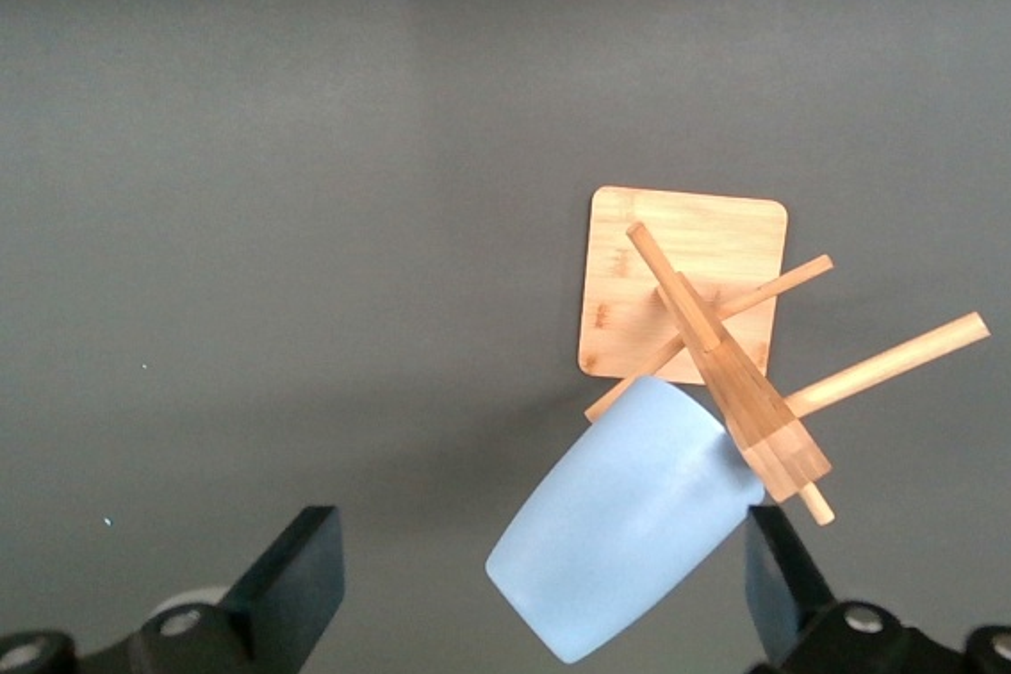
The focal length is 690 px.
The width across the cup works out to 7 centimeters.
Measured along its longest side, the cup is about 11 centimeters.
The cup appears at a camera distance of 27 centimeters.
